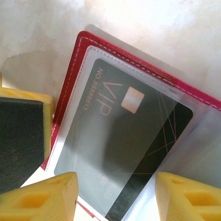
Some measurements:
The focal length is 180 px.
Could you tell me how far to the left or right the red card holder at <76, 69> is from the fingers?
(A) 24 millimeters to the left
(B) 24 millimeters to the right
A
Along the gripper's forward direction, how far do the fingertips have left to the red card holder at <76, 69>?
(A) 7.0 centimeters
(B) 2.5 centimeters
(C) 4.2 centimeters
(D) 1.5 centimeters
C
